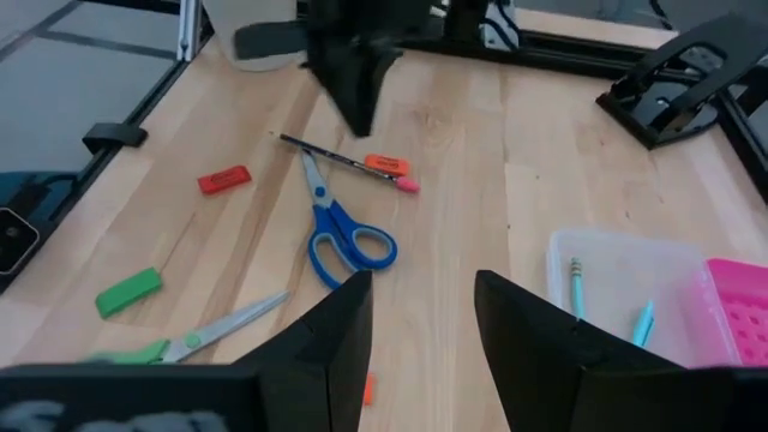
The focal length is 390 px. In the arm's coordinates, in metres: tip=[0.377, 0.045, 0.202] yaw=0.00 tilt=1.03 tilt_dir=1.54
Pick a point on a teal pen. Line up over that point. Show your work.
Teal pen: at (643, 325)
Going straight down, the gripper lands at: (385, 429)
Gap right in the picture ≈ 0.216 m
Gap up in the picture ≈ 0.078 m
Picture right, in the arm's axes = (cos(yaw), sin(yaw)) = (cos(0.00), sin(0.00)) = (1.000, 0.000)
Picture up, in the arm's axes = (-sin(yaw), cos(yaw)) = (0.000, 1.000)
Move = gap right * picture right + gap up * picture up = 0.216 * (1.000, 0.000) + 0.078 * (0.000, 1.000) = (0.216, 0.078) m
New position = tip + move = (0.377, 0.045) + (0.216, 0.078) = (0.593, 0.123) m
Distance to move = sqrt(0.216^2 + 0.078^2) = 0.230 m
Lined up to begin with (within 0.02 m)? 0.230 >= 0.02, so no
